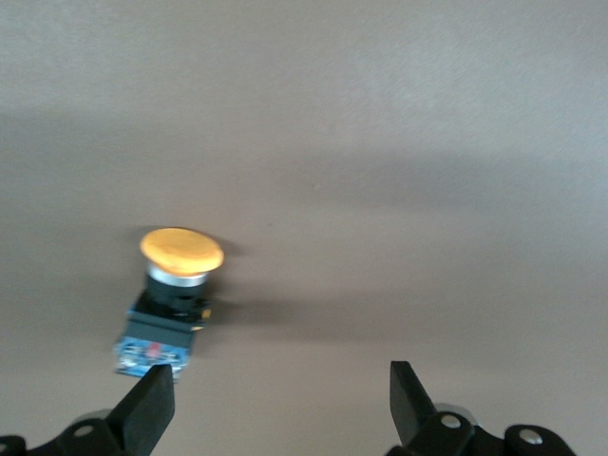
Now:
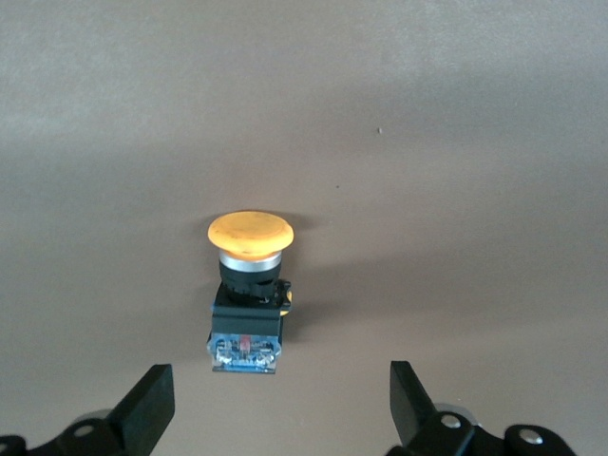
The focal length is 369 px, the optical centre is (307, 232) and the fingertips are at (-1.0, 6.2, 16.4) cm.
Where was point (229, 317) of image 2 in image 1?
[144, 324]
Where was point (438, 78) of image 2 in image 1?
[372, 154]
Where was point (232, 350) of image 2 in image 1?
[138, 355]
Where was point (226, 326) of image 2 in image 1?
[139, 331]
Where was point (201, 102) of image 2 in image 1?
[162, 124]
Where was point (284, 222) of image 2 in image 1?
[216, 246]
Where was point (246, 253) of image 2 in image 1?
[174, 268]
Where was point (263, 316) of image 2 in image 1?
[177, 328]
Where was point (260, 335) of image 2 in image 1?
[170, 345]
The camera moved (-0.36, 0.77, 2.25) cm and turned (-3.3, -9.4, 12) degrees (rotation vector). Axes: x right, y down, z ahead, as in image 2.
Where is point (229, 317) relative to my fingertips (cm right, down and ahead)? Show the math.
In image 1: (144, 324)
Lens distortion: small
With the camera's turn undone = (144, 324) rotated by (3.3, 9.4, -12) degrees = (232, 321)
Parallax in y = 321 - 317 = 4 px, too small to triangulate
Depth by eye: about 17.6 cm
Right of the camera = (x - centre x) * depth / focal length = (229 - 307) * 17.6 / 369 = -3.7 cm
Down from the camera = (y - centre y) * depth / focal length = (317 - 232) * 17.6 / 369 = 4.1 cm
From the fingertips = (right, down, depth) - fingertips = (-3.7, 4.1, 17.6) - (-1.0, 6.2, 16.4) = (-2.7, -2.1, 1.2) cm
Is that point where the fingertips would close? no
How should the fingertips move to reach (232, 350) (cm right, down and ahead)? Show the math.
In image 1: (138, 355)
Lens distortion: small
With the camera's turn undone = (138, 355) rotated by (3.3, 9.4, -12) degrees = (233, 350)
Parallax in x = 233 - 232 = 1 px, too small to triangulate
Depth by eye: about 18.4 cm
Right of the camera = (x - centre x) * depth / focal length = (232 - 307) * 18.4 / 369 = -3.7 cm
Down from the camera = (y - centre y) * depth / focal length = (350 - 232) * 18.4 / 369 = 5.9 cm
From the fingertips = (right, down, depth) - fingertips = (-3.7, 5.9, 18.4) - (-1.0, 6.2, 16.4) = (-2.7, -0.3, 2.0) cm
Is that point where the fingertips would close? no
